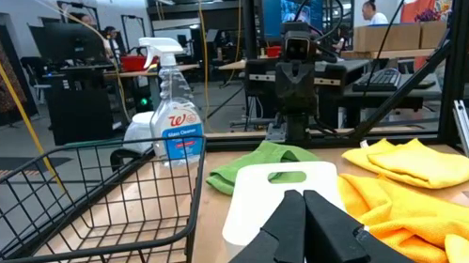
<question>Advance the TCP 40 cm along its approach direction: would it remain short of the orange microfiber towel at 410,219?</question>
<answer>nope</answer>
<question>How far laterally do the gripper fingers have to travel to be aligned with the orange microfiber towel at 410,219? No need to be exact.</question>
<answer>right by 16 cm</answer>
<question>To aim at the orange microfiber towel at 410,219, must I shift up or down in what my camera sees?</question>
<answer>down</answer>
